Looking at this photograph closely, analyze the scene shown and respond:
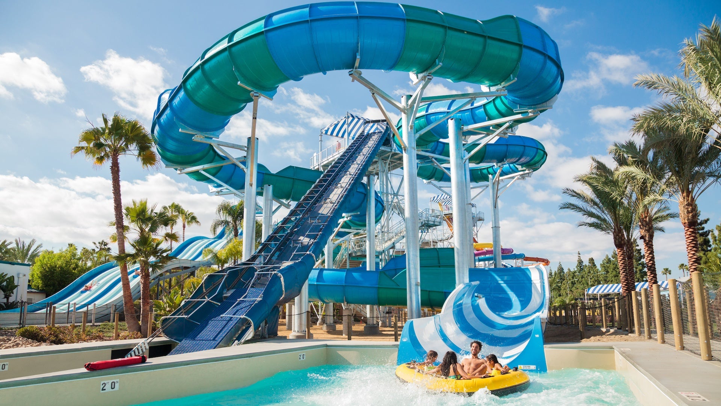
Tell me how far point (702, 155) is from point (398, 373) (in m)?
12.1

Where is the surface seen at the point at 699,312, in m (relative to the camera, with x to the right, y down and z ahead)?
(5.44, 1.76, 7.76)

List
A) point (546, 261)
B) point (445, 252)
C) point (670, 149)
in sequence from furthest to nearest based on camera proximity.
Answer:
point (546, 261) → point (445, 252) → point (670, 149)

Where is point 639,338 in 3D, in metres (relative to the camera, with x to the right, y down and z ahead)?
(7.40, 3.59, 12.81)

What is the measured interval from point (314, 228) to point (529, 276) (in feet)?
21.8

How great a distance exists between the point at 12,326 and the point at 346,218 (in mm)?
12788

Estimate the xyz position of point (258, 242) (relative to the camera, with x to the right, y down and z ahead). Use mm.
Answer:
(-7692, 2961, 36406)

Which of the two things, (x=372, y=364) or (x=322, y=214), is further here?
(x=322, y=214)

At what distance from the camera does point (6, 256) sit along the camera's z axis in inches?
2197

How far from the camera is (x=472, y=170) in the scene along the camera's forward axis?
1050 inches

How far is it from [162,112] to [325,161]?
9.94 meters

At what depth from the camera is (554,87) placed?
14.7 meters

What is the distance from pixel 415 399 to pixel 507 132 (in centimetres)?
1330

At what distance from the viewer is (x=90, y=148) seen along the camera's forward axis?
17.2 metres

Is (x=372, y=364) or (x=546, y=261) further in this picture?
(x=546, y=261)

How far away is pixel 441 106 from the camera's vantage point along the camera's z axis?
2153cm

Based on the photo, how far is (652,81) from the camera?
1237 cm

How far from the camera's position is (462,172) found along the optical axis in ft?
52.7

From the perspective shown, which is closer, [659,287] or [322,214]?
[659,287]

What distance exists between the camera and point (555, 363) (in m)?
10.0

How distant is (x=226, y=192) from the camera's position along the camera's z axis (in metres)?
21.1

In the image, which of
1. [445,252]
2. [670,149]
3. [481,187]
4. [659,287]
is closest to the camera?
[659,287]

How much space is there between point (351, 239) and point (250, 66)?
18657mm
